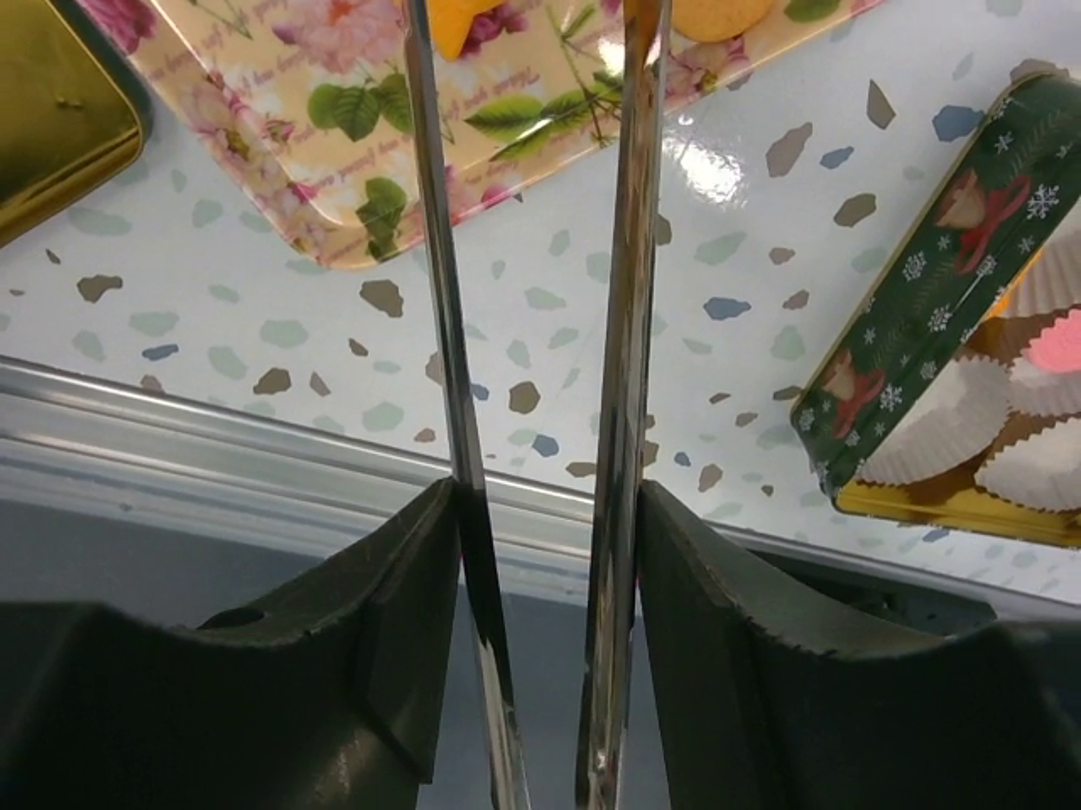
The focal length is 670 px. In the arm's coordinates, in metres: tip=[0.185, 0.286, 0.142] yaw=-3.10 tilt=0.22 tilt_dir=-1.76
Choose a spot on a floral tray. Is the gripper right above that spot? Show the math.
Floral tray: at (291, 91)
Going straight down, the gripper lands at: (532, 247)
Error right in the image ~ -0.077 m
Error up in the image ~ 0.057 m
Image right, in the arm's axes = (cos(yaw), sin(yaw)) = (cos(-3.10), sin(-3.10)) = (-0.999, -0.042)
Image up, in the arm's axes = (-sin(yaw), cos(yaw)) = (0.042, -0.999)
Move = error right * image right + error up * image up = -0.077 * (-0.999, -0.042) + 0.057 * (0.042, -0.999) = (0.079, -0.054) m
Target = tip + move = (0.185, 0.286) + (0.079, -0.054) = (0.264, 0.232) m
Distance to move = sqrt(0.079**2 + (-0.054)**2) = 0.096 m
Lined up (within 0.02 m)? 0.096 >= 0.02, so no
